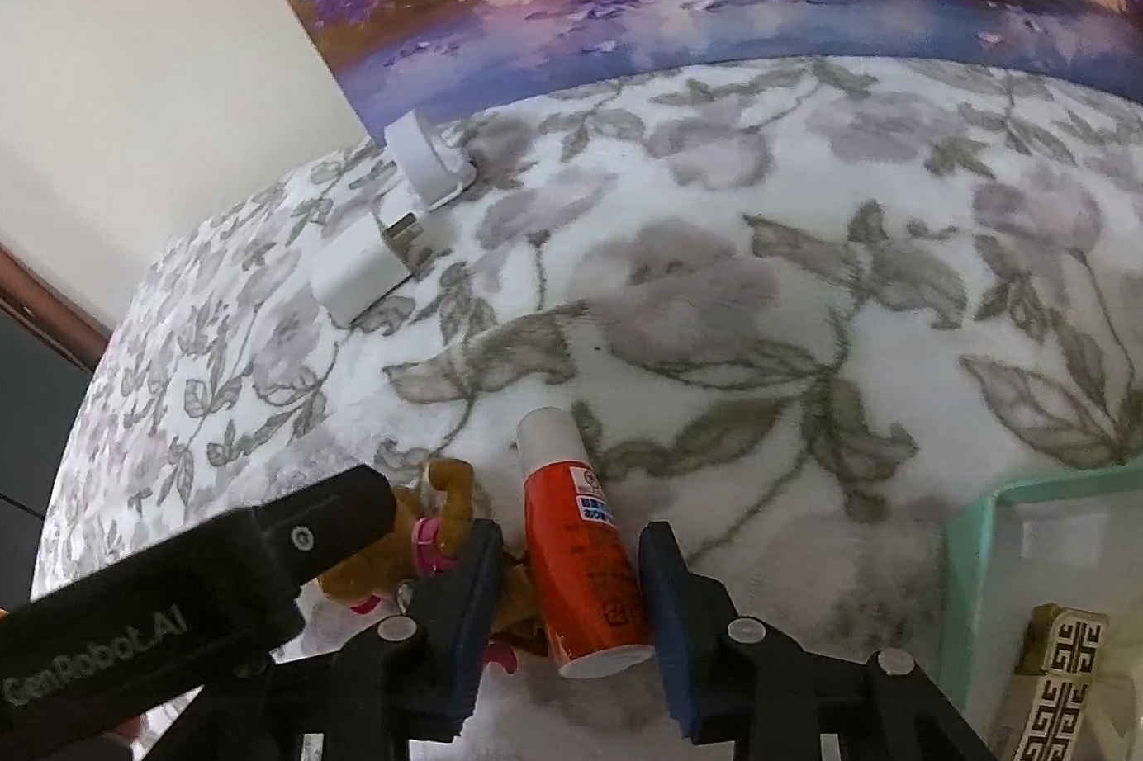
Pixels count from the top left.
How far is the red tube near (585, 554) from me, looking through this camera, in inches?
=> Close to 4.4in.
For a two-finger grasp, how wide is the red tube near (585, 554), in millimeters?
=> About 23mm, judging by the image.
